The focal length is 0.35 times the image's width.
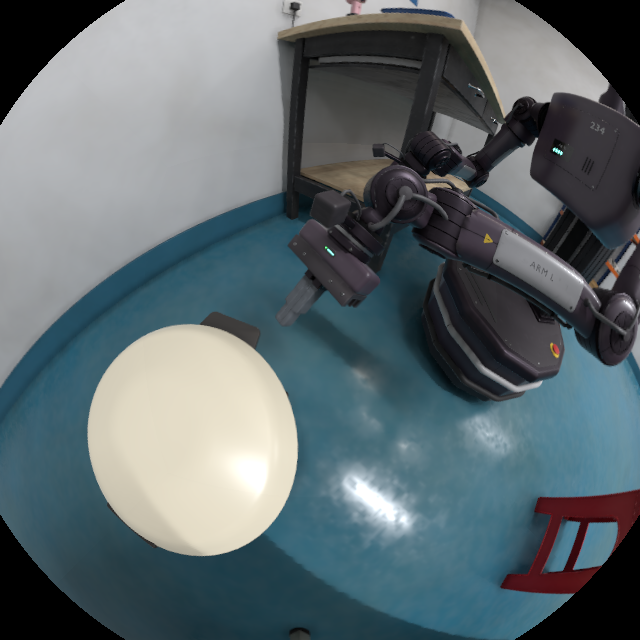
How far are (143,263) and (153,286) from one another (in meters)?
0.102

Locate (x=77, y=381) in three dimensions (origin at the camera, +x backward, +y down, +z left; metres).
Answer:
(-0.441, 0.218, 0.859)

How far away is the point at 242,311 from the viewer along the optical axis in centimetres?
68.5

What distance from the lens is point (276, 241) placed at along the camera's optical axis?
0.909 meters

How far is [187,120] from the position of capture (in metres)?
0.435

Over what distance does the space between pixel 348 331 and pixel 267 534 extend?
1.976 feet

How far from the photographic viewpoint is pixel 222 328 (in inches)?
9.31

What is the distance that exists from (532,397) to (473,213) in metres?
0.879

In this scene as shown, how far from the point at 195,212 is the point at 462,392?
3.750 ft

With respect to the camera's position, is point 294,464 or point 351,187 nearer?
point 294,464

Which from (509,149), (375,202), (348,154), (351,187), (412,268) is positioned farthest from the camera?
(348,154)

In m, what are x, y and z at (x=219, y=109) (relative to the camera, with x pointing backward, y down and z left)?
(-0.476, -0.721, 0.344)

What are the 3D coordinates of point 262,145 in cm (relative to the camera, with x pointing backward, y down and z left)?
(-70.7, -71.1, 23.4)

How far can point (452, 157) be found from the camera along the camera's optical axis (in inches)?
12.99

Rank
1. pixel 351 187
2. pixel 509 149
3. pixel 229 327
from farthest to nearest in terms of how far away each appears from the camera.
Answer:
pixel 351 187
pixel 509 149
pixel 229 327

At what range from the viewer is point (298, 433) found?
0.495 metres

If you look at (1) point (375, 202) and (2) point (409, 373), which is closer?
(1) point (375, 202)

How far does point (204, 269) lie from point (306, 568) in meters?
1.000

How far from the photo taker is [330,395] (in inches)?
22.02

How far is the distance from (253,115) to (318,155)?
43.8cm

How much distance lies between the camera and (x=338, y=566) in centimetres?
29.5

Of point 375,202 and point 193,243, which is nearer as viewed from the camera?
point 375,202

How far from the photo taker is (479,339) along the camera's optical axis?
1.402 feet
